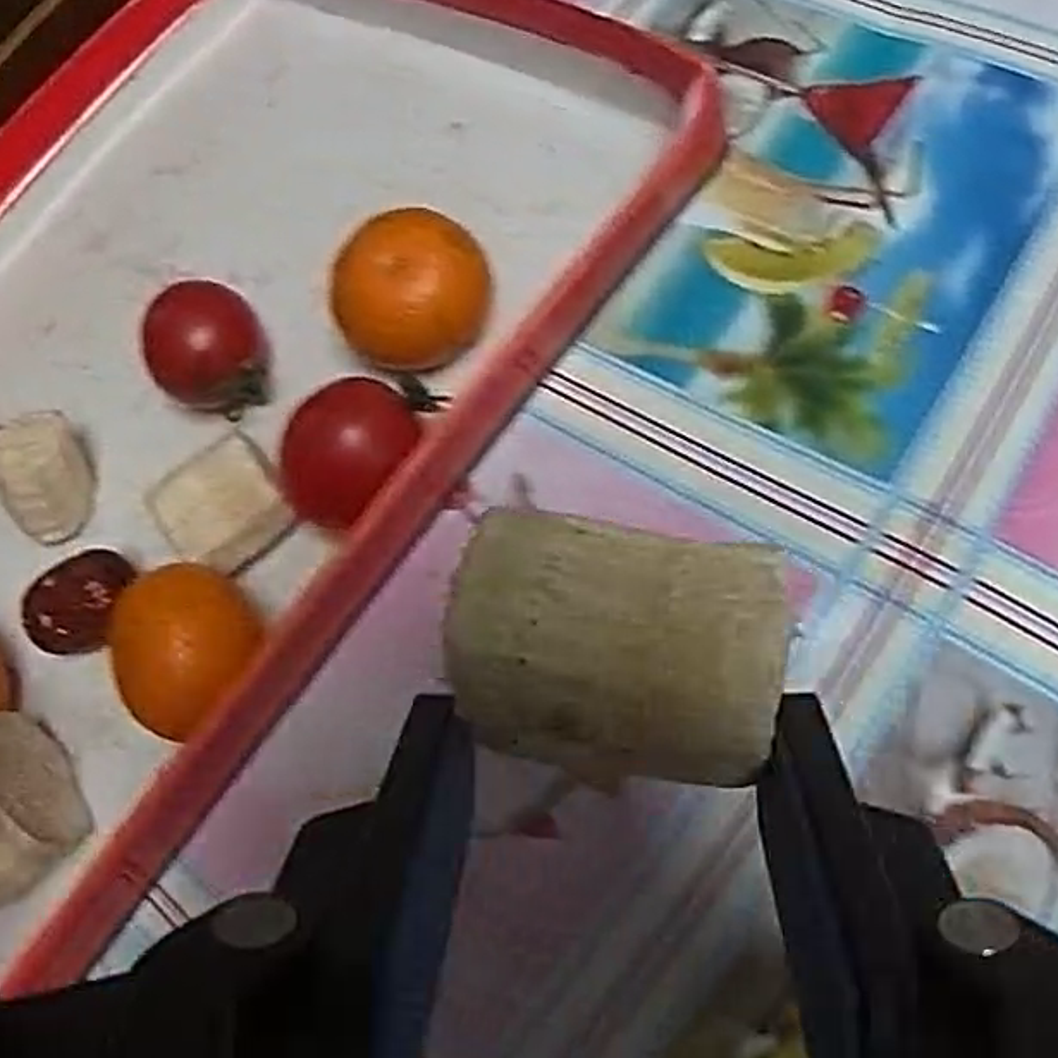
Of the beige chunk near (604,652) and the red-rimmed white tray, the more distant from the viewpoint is the red-rimmed white tray.
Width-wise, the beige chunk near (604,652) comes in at 4 centimeters.
